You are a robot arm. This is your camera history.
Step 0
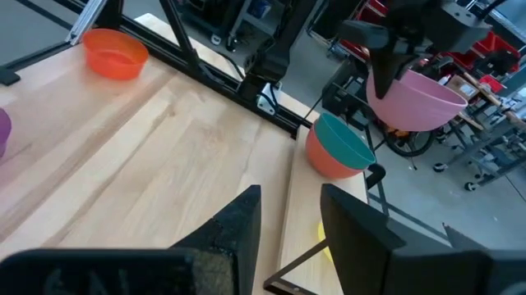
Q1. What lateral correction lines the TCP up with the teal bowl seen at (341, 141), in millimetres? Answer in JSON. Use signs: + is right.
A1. {"right_mm": 139}

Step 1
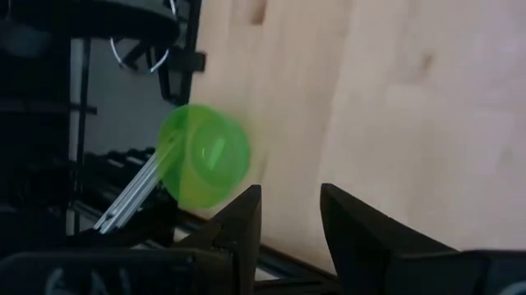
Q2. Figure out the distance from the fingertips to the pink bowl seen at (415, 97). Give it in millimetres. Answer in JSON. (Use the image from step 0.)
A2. {"result_mm": 329}

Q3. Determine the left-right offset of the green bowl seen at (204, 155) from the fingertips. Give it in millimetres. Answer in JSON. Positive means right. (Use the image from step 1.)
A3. {"right_mm": -87}

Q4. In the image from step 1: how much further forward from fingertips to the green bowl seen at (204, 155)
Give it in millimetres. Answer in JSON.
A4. {"result_mm": 221}

